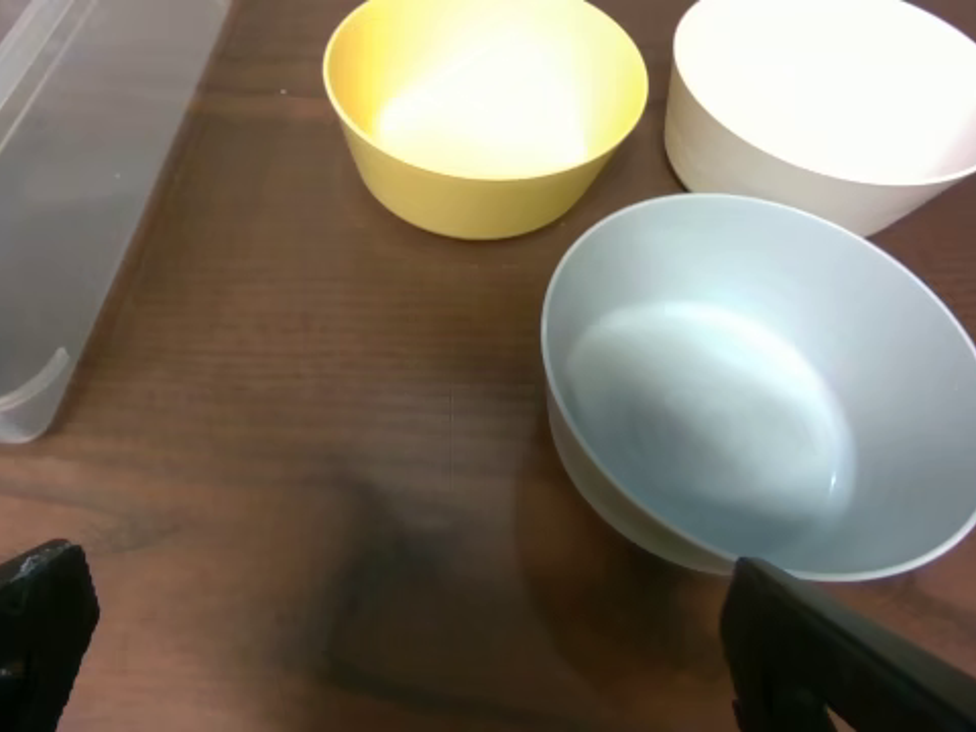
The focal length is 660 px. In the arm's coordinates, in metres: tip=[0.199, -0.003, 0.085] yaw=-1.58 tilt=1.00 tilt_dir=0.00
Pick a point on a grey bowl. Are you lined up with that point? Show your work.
Grey bowl: pixel (773, 387)
Going straight down, the gripper lands at: (404, 687)
Offset right in the image: about 0.125 m
Offset up in the image: about 0.090 m
Image right, in the arm's axes = (cos(yaw), sin(yaw)) = (cos(-1.58), sin(-1.58)) = (-0.009, -1.000)
Image up, in the arm's axes = (-sin(yaw), cos(yaw)) = (1.000, -0.009)
Move = offset right * image right + offset up * image up = 0.125 * (-0.009, -1.000) + 0.090 * (1.000, -0.009) = (0.089, -0.126) m
New position = tip + move = (0.199, -0.003) + (0.089, -0.126) = (0.288, -0.129) m
Length of the move = sqrt(0.089^2 + (-0.126)^2) = 0.154 m
Lined up (within 0.02 m)? 0.154 >= 0.02, so no
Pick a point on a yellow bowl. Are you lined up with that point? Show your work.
Yellow bowl: pixel (480, 102)
Going straight down, the gripper lands at: (404, 687)
Offset right in the image: about 0.035 m
Offset up in the image: about 0.236 m
Image right, in the arm's axes = (cos(yaw), sin(yaw)) = (cos(-1.58), sin(-1.58)) = (-0.009, -1.000)
Image up, in the arm's axes = (-sin(yaw), cos(yaw)) = (1.000, -0.009)
Move = offset right * image right + offset up * image up = 0.035 * (-0.009, -1.000) + 0.236 * (1.000, -0.009) = (0.236, -0.037) m
New position = tip + move = (0.199, -0.003) + (0.236, -0.037) = (0.435, -0.040) m
Length of the move = sqrt(0.236^2 + (-0.037)^2) = 0.239 m
Lined up (within 0.02 m)? 0.239 >= 0.02, so no
